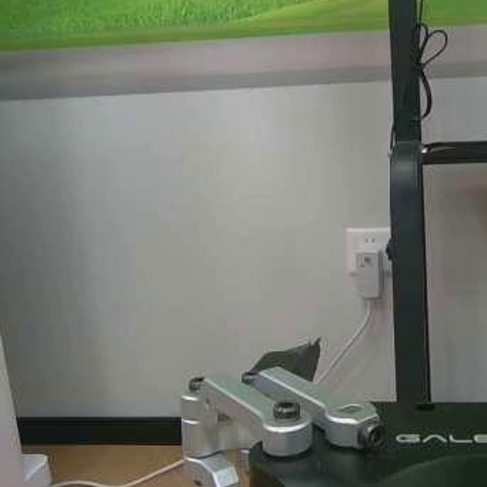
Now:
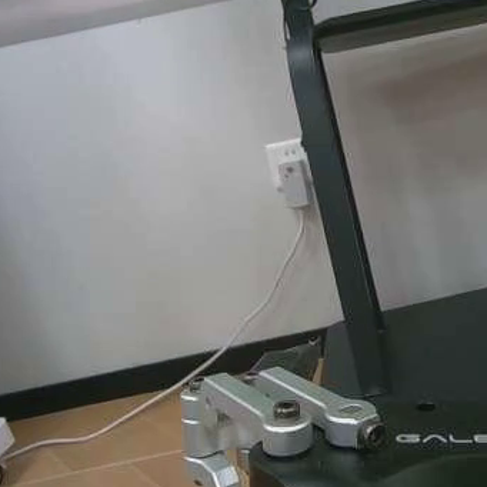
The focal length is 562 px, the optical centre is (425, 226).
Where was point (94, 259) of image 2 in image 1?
[162, 306]
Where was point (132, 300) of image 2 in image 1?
[188, 352]
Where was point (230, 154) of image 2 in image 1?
[312, 231]
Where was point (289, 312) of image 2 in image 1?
[338, 395]
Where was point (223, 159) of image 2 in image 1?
[304, 234]
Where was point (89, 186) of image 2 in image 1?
[171, 236]
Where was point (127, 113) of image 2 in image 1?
[222, 174]
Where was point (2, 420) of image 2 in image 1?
[43, 459]
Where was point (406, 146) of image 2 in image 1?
out of view
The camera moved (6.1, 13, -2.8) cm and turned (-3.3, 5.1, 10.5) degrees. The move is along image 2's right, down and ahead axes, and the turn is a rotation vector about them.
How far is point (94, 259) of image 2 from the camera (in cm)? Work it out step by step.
Match in image 1: (162, 306)
Lens distortion: small
Without the rotation = (162, 306) rotated by (3.3, -5.1, -10.5) degrees = (118, 329)
Parallax in y = 329 - 259 = 70 px
Pixels from centre = 329 - 226 = 103 px
Depth = (focal length × move down - pixels from centre × move ahead) / parallax = (562 × 13 - 103 × (-2.8)) / 70 = (7306 - (-288.4)) / 70 = 7594.4 / 70 = 108.5 cm
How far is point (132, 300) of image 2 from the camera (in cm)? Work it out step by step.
Match in image 1: (188, 352)
Lens distortion: small
Without the rotation = (188, 352) rotated by (3.3, -5.1, -10.5) degrees = (156, 370)
Parallax in y = 370 - 300 = 70 px
Pixels from centre = 370 - 226 = 144 px
Depth = (focal length × move down - pixels from centre × move ahead) / parallax = (562 × 13 - 144 × (-2.8)) / 70 = (7306 - (-403.2)) / 70 = 7709.2 / 70 = 110.1 cm
